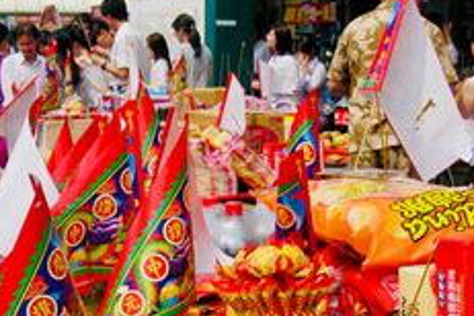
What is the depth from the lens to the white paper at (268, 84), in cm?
1164.8
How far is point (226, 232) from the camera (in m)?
4.570
